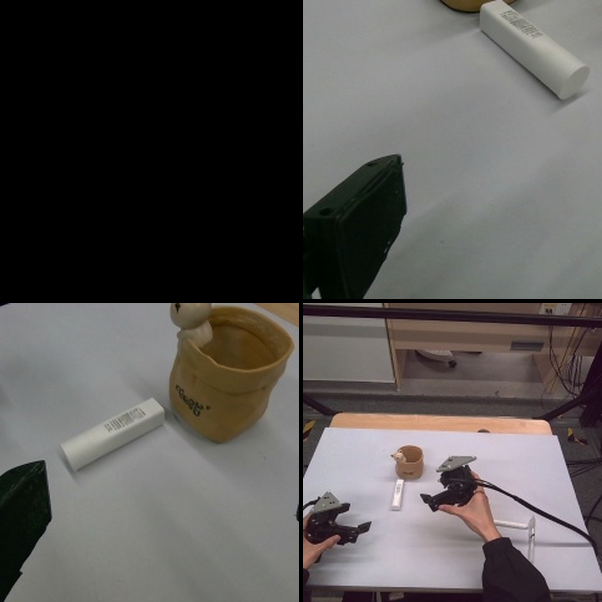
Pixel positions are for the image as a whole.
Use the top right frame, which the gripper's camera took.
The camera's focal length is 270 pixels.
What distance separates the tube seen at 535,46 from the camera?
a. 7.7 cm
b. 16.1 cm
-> b.
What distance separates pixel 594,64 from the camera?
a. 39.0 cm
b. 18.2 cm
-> b.
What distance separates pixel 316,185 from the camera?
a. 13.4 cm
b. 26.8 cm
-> a.
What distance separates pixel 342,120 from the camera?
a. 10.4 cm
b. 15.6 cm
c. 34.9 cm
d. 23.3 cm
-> b.
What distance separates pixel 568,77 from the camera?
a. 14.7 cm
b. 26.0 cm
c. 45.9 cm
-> a.
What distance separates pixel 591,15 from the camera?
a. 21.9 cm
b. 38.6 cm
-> a.
